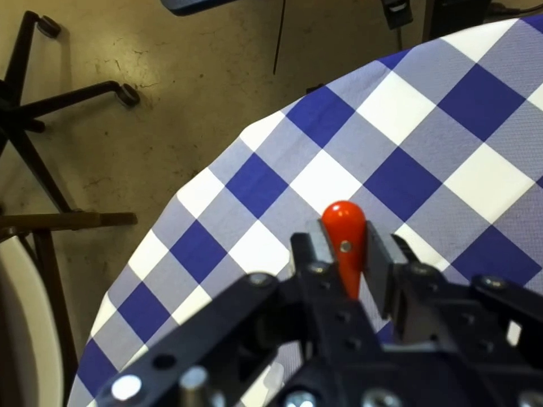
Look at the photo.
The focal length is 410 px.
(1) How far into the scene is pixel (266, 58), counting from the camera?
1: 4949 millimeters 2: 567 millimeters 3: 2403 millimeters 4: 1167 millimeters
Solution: 4: 1167 millimeters
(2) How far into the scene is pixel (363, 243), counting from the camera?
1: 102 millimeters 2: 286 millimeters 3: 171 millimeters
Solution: 3: 171 millimeters
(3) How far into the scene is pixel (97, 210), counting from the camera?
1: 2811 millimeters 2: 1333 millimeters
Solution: 2: 1333 millimeters
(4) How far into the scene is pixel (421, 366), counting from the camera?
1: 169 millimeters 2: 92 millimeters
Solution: 2: 92 millimeters
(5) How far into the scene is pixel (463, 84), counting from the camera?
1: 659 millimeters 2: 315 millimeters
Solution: 2: 315 millimeters
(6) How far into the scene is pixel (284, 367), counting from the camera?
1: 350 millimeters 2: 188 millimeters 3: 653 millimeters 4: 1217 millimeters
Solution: 1: 350 millimeters
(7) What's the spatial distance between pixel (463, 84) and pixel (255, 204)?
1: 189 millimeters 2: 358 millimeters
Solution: 1: 189 millimeters
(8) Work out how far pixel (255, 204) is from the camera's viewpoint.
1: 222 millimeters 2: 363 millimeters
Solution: 2: 363 millimeters
